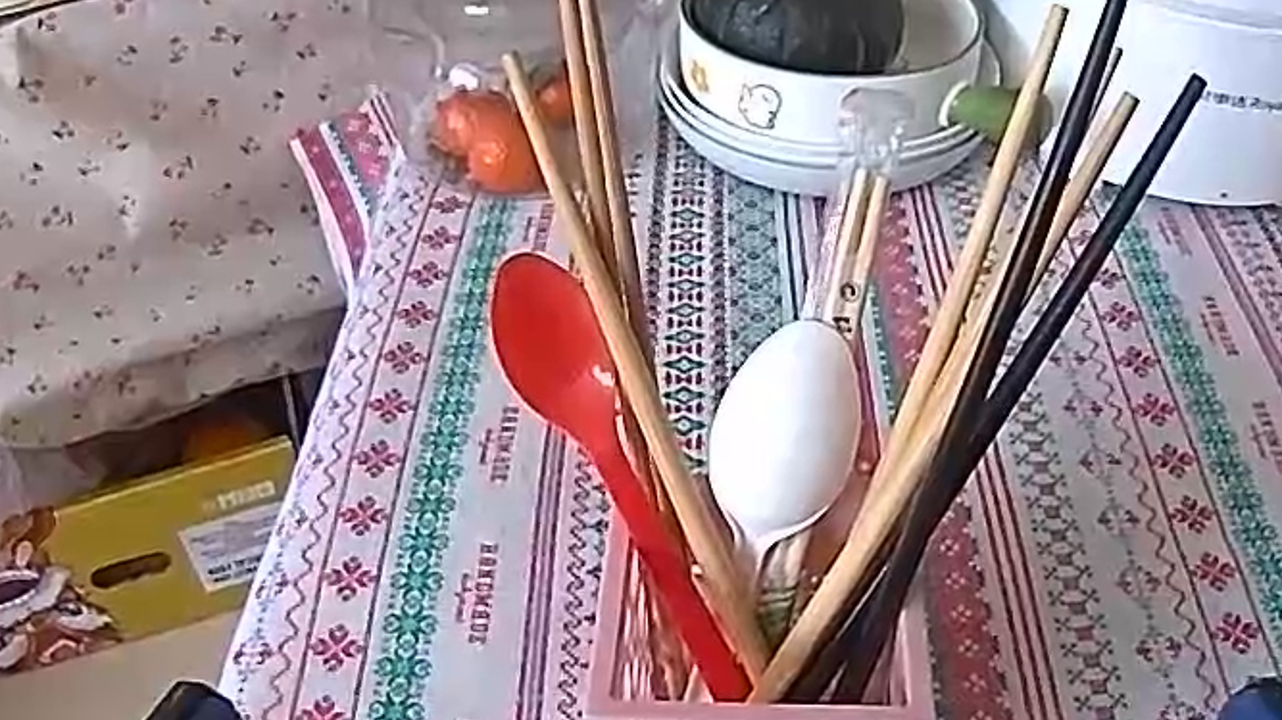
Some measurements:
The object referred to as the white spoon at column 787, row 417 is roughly 5 cm long.
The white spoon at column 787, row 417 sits 28 cm from the camera.
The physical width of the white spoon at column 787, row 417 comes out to 4 cm.
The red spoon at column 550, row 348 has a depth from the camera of 28 cm.
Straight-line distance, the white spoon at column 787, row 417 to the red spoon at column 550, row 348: 6 cm.
